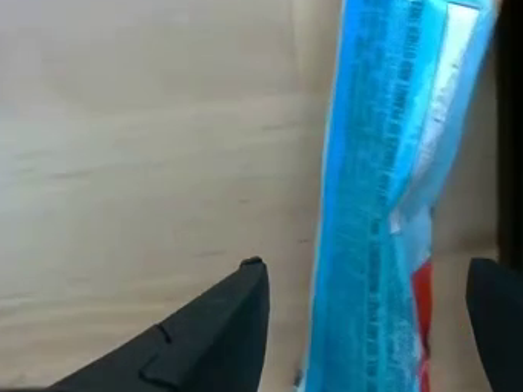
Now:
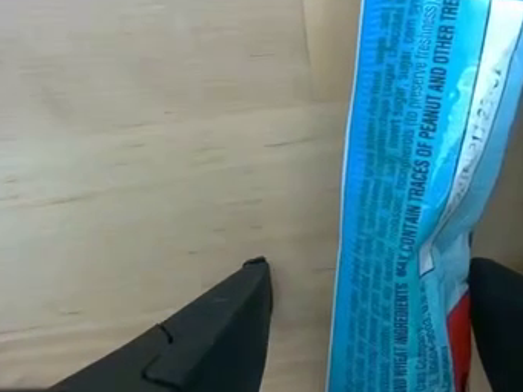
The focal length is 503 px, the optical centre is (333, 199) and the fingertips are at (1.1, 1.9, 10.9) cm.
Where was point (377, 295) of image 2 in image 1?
[354, 253]
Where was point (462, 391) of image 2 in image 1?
[424, 337]
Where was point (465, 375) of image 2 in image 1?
[427, 324]
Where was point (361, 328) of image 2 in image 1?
[339, 283]
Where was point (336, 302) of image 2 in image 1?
[318, 261]
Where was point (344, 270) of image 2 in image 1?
[325, 233]
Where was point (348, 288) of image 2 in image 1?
[329, 249]
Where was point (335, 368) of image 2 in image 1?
[316, 319]
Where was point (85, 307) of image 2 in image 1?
[87, 274]
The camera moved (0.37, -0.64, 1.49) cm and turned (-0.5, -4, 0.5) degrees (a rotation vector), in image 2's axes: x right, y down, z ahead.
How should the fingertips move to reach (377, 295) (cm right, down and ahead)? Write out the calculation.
In image 1: (354, 253)
Lens distortion: small
Corrected for the turn = (354, 253) rotated by (0.5, 4, -0.5) degrees = (390, 249)
Parallax in y = 249 - 295 = -46 px
Pixels from centre = 249 - 199 = 50 px
Depth = (focal length * move down - pixels from centre * move ahead) / parallax = (503 * (-0.64) - 50 * 1.49) / (-46) = (-321.92 - 74.5) / (-46) = -396.42 / (-46) = 8.6 cm
Right of the camera = (x - centre x) * depth / focal length = (377 - 333) * 8.6 / 503 = 0.8 cm
Down from the camera = (y - centre y) * depth / focal length = (295 - 199) * 8.6 / 503 = 1.6 cm
From the fingertips = (right, down, depth) - fingertips = (0.8, 1.6, 8.6) - (1.1, 1.9, 10.9) = (-0.3, -0.3, -2.3) cm
Is that point where the fingertips would close? yes
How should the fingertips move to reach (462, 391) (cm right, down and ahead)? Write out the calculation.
In image 1: (424, 337)
Lens distortion: small
Corrected for the turn = (424, 337) rotated by (0.5, 4, -0.5) degrees = (462, 333)
Parallax in y = 333 - 391 = -58 px
Pixels from centre = 333 - 199 = 134 px
Depth = (focal length * move down - pixels from centre * move ahead) / parallax = (503 * (-0.64) - 134 * 1.49) / (-58) = (-321.92 - 199.66) / (-58) = -521.58 / (-58) = 9.0 cm
Right of the camera = (x - centre x) * depth / focal length = (462 - 333) * 9.0 / 503 = 2.3 cm
Down from the camera = (y - centre y) * depth / focal length = (391 - 199) * 9.0 / 503 = 3.4 cm
From the fingertips = (right, down, depth) - fingertips = (2.3, 3.4, 9.0) - (1.1, 1.9, 10.9) = (1.2, 1.5, -1.9) cm
Is that point where the fingertips would close? yes
